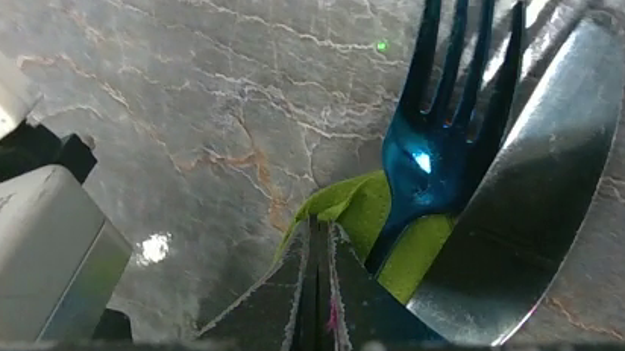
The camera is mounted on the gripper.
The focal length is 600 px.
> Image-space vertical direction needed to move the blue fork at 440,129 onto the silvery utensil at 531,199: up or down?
Down
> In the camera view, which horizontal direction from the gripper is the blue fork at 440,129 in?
Right
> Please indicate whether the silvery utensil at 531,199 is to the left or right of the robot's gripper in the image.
Right
